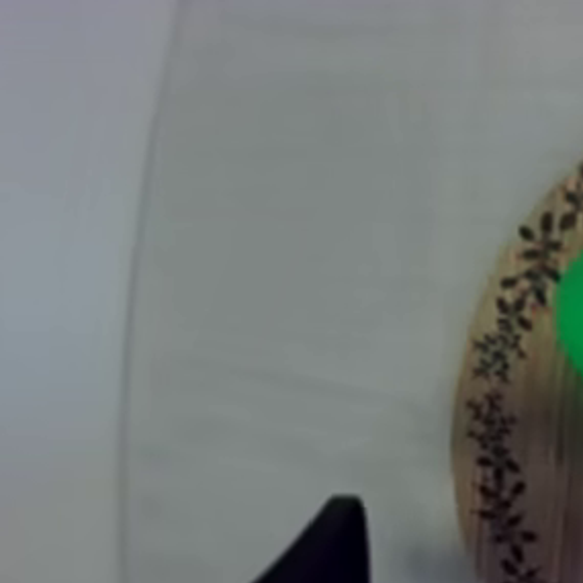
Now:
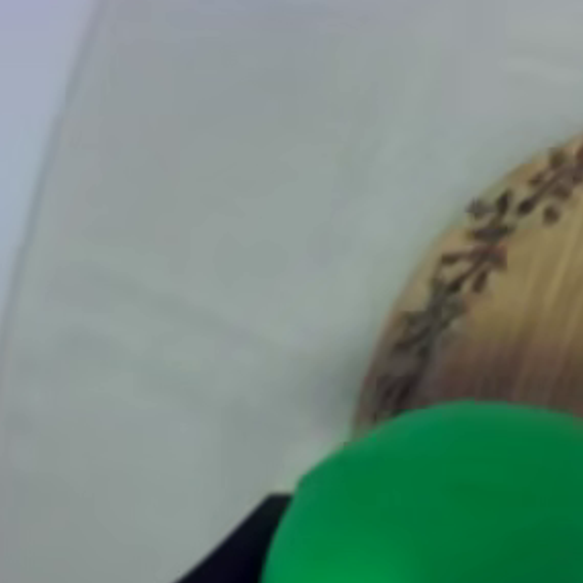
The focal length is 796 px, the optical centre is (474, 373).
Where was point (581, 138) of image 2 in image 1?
out of view
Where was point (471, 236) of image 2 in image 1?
[524, 257]
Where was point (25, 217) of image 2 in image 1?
[122, 320]
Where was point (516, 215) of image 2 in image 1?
[560, 230]
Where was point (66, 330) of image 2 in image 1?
[180, 413]
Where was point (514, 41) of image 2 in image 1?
[524, 76]
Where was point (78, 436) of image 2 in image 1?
[209, 506]
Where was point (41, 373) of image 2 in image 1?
[165, 456]
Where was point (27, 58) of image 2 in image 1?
[94, 179]
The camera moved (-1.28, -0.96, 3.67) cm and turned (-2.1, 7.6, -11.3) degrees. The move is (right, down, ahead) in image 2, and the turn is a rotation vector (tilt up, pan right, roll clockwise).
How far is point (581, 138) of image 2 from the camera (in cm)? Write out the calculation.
Same point in image 1: out of view, so can't triangulate
Depth: about 32.7 cm
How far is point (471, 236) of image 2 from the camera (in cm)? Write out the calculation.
Same point in image 1: (524, 257)
Lens distortion: small
Corrected for the turn = (524, 257) rotated by (2.1, -7.6, 11.3) degrees = (444, 229)
Disparity in x = 444 - 471 = -27 px
Pixels from centre = 444 - 474 = -30 px
Depth = (focal length * move right - pixels from centre * move ahead) / disparity = (796 * (-1.28) - (-30) * 3.67) / (-27) = (-1018.88 - (-110.1)) / (-27) = -908.78 / (-27) = 33.7 cm
